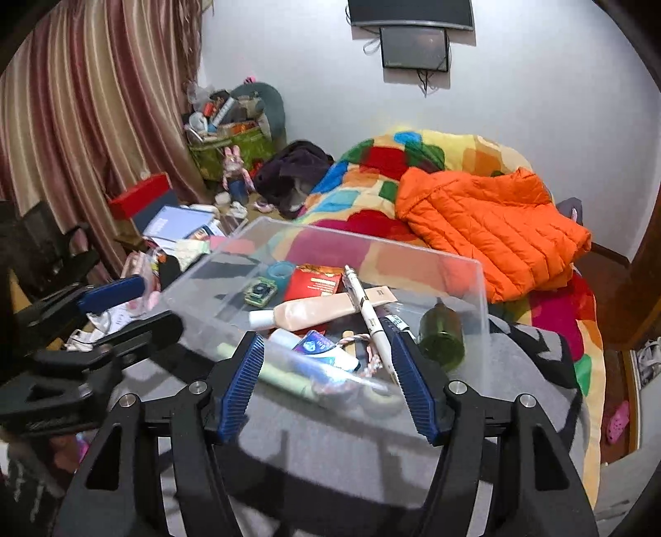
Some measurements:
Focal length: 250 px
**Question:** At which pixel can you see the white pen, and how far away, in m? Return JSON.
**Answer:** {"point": [366, 308], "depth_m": 0.22}

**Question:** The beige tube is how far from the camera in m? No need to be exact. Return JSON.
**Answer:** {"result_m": 0.24}

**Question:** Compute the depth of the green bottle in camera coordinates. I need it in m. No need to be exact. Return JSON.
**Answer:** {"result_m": 0.18}

